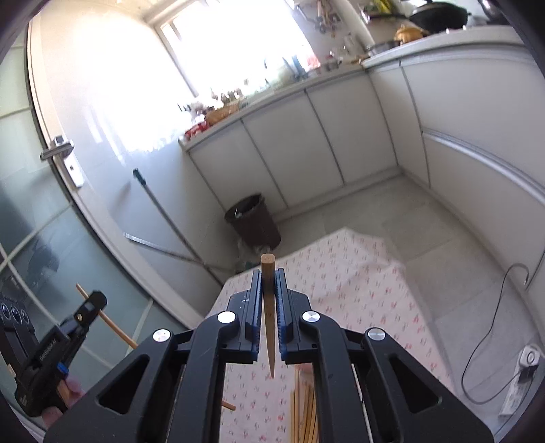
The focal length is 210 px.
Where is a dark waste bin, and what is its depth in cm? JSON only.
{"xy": [250, 219], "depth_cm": 111.3}
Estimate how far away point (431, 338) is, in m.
0.271
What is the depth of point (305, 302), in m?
0.091
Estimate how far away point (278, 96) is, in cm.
100.4
